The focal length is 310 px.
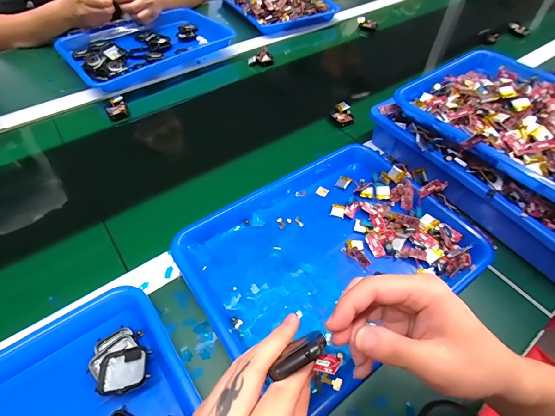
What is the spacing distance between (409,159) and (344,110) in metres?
0.17

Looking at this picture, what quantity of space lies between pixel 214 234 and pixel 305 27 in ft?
2.10

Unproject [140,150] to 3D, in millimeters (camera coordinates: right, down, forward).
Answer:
(-455, -189, 1050)

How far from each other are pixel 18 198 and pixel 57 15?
1.285 feet

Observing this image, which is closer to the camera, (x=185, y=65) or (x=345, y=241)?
(x=345, y=241)

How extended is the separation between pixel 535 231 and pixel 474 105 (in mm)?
195

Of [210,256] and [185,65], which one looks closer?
[210,256]

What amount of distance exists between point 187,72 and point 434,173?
21.56 inches

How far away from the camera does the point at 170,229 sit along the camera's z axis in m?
1.02

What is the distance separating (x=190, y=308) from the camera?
36.1 cm

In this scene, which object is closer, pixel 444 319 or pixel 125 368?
pixel 444 319

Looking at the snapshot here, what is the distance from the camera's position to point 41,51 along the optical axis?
2.508 ft

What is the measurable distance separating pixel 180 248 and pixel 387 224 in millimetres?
268

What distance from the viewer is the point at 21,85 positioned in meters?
0.79

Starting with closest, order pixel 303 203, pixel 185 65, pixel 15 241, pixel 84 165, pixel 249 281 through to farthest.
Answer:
pixel 249 281 < pixel 303 203 < pixel 185 65 < pixel 15 241 < pixel 84 165

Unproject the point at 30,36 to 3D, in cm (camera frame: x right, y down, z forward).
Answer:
(-54.7, -38.0, 70.2)

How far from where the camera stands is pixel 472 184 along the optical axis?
40.4 cm

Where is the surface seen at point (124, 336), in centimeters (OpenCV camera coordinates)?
(-15.5, 12.9, 31.8)

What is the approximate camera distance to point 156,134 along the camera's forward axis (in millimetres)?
1037

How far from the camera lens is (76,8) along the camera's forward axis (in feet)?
2.15

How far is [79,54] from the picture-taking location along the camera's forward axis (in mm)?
667

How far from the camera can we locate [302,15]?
0.78 metres

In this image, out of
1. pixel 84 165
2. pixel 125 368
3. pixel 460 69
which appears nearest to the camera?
pixel 125 368
